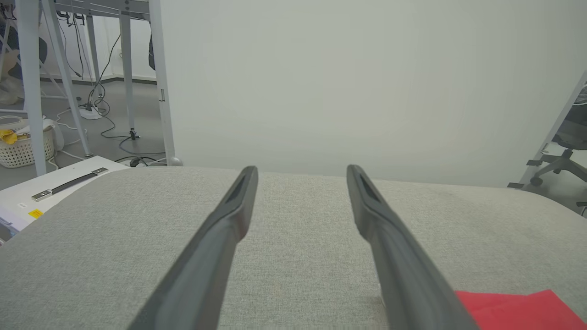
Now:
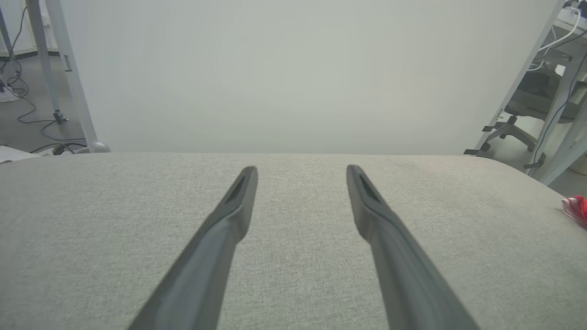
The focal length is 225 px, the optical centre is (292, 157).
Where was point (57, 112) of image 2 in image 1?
[132, 129]
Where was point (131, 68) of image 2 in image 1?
[210, 101]
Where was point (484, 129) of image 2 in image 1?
[528, 163]
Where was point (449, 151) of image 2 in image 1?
[492, 183]
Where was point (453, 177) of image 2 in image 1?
[491, 207]
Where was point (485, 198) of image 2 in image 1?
[521, 228]
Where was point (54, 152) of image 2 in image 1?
[131, 163]
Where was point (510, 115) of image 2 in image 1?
[564, 149]
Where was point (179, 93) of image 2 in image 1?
[244, 121]
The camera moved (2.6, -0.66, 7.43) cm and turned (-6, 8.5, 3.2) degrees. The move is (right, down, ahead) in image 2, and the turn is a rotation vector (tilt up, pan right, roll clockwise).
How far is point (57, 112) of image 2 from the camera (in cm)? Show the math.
In image 1: (132, 129)
Lens distortion: too large to triangulate
Depth ≈ 102.6 cm
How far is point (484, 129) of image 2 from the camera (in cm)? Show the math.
In image 1: (528, 163)
Lens distortion: too large to triangulate
Depth ≈ 68.9 cm
